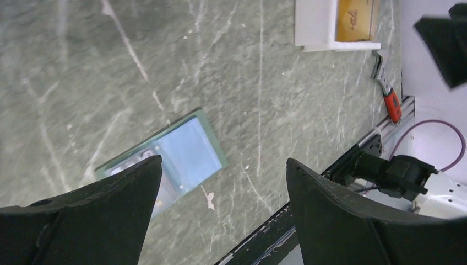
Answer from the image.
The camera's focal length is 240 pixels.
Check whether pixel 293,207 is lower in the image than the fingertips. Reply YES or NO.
YES
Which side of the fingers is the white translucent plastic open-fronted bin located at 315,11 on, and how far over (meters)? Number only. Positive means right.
0.126
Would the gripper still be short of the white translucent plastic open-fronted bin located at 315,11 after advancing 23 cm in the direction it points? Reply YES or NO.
YES
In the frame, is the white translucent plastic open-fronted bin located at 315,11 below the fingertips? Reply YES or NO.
NO
